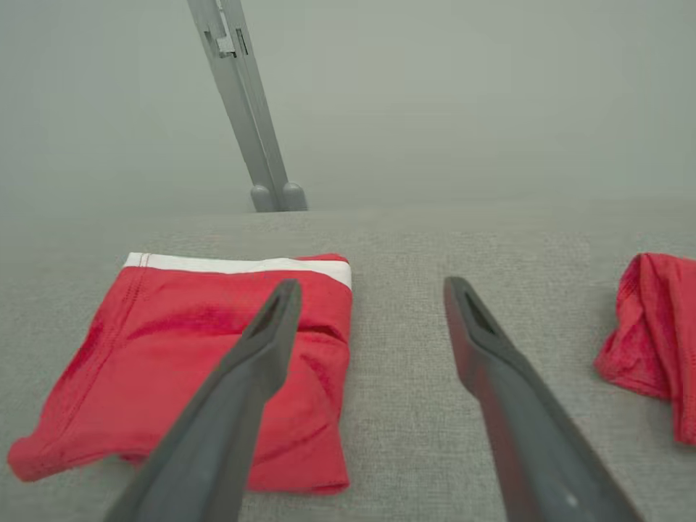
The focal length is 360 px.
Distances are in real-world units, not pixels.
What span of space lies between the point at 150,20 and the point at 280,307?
25.08 inches

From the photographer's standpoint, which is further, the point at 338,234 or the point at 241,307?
the point at 338,234

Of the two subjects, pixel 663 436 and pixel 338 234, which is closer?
pixel 663 436

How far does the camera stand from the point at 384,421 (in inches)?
8.26

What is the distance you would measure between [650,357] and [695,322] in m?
0.031

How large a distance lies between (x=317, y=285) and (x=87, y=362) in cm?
14.2

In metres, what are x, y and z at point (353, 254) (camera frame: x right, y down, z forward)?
(0.005, -0.006, 0.325)

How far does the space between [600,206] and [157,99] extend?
2.214ft

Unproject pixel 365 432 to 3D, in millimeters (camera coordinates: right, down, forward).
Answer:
(10, 99, 207)

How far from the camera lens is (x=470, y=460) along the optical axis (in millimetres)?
190

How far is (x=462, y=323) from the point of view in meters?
0.088

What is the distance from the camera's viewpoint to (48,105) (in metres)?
0.645

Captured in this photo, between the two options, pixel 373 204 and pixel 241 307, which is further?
pixel 373 204

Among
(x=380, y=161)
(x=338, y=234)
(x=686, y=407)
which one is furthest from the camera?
(x=380, y=161)

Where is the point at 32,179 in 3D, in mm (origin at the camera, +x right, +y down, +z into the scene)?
(-682, -177, 768)

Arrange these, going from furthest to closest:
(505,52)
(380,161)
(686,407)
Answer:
1. (380,161)
2. (505,52)
3. (686,407)

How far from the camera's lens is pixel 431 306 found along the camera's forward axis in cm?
26.7

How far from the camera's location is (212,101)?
0.604 m

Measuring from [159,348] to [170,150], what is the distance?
58.2cm

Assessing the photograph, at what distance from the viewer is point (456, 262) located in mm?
300

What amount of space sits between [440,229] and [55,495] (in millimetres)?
338

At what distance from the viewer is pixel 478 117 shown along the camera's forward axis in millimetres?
561

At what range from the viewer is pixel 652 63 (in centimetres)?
47.6
